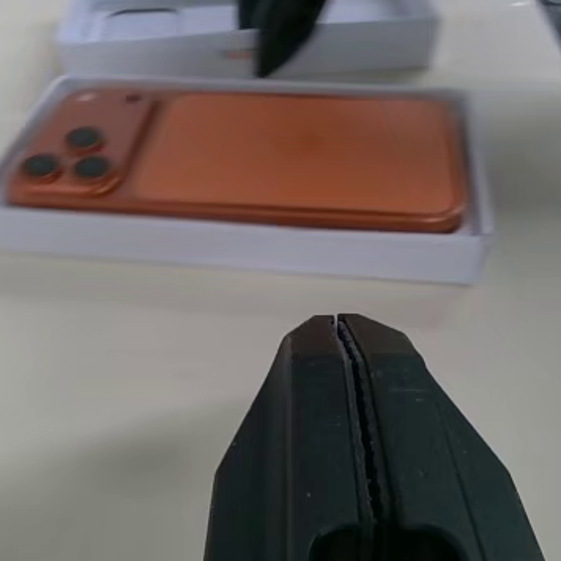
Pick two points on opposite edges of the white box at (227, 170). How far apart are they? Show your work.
Physical span ~ 17.5 cm
Endpoints: (2, 156), (488, 188)
Span in pixels = sqrt((488 - 2)**2 + (188 - 156)**2) = 487 px
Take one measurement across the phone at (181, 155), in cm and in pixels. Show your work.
Physical span ~ 15.6 cm
Endpoints: (25, 149), (463, 166)
Span in pixels = sqrt((463 - 25)**2 + (166 - 149)**2) = 438 px
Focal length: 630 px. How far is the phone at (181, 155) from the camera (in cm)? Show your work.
Distance = focal length * physical span / span in pixels = 630 * 15.6 / 438 = 22.4 cm
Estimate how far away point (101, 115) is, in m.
0.24
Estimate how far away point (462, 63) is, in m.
0.31
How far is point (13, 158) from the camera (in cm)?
22.9
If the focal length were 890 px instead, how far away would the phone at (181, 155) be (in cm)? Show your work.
Distance = focal length * physical span / span in pixels = 890 * 15.6 / 438 = 31.7 cm
